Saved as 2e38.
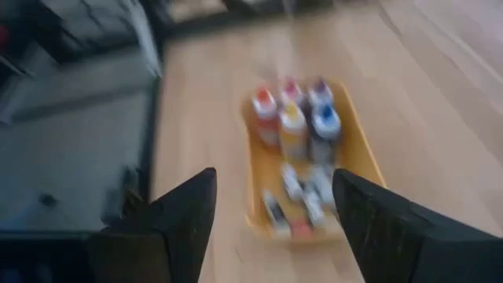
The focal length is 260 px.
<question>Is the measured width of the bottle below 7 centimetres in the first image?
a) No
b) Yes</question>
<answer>b</answer>
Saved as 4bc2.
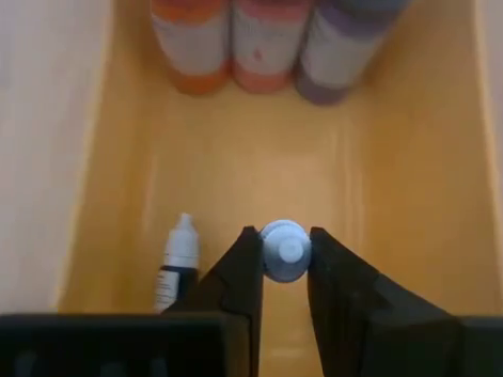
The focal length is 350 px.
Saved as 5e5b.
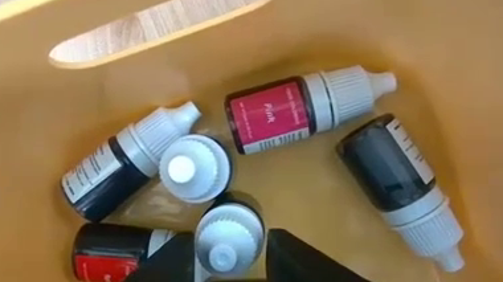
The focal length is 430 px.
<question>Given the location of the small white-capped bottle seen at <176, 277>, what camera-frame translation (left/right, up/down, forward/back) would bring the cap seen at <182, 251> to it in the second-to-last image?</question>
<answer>Left: 0.2 centimetres, down: 1.1 centimetres, back: 0.4 centimetres</answer>
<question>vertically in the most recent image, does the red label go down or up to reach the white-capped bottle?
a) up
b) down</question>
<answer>b</answer>
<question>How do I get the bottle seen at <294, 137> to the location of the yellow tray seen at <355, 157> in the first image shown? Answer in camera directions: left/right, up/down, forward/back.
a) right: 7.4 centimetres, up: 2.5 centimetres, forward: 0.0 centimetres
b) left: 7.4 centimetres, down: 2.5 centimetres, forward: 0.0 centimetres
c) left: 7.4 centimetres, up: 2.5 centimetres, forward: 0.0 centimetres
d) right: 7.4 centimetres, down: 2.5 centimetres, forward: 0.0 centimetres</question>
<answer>d</answer>
